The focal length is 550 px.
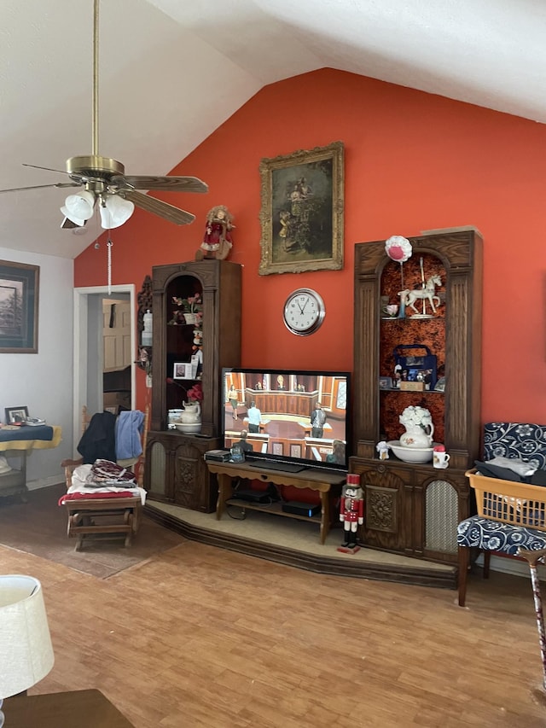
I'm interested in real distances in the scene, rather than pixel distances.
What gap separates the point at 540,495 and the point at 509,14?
2.42 m

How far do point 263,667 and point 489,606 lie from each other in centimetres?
152

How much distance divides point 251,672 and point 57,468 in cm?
430

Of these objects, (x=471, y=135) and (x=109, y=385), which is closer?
(x=471, y=135)

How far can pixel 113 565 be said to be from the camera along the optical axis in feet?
12.8

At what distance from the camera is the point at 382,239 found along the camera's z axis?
4355 millimetres

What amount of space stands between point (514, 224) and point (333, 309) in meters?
1.51

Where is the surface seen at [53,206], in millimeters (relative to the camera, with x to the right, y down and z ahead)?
(-2145, -1541, 5336)

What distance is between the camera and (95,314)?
6.64 metres

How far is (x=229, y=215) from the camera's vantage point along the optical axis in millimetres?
5062

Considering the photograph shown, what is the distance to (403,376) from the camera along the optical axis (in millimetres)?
4074

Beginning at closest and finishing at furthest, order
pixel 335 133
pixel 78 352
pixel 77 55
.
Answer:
pixel 77 55 → pixel 335 133 → pixel 78 352

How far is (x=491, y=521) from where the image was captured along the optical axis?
10.8 ft

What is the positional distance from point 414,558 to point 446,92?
3.26m

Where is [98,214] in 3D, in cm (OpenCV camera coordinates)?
(-178, -153, 559)

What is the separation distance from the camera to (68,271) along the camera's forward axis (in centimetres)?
633

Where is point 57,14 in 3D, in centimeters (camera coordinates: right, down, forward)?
(-137, -222, 347)

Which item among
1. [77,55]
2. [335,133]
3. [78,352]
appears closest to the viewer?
[77,55]

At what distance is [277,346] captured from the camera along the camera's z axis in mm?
4914

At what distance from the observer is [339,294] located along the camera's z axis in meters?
4.59

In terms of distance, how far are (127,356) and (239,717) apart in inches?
215

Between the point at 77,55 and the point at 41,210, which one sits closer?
the point at 77,55

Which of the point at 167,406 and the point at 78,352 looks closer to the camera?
the point at 167,406
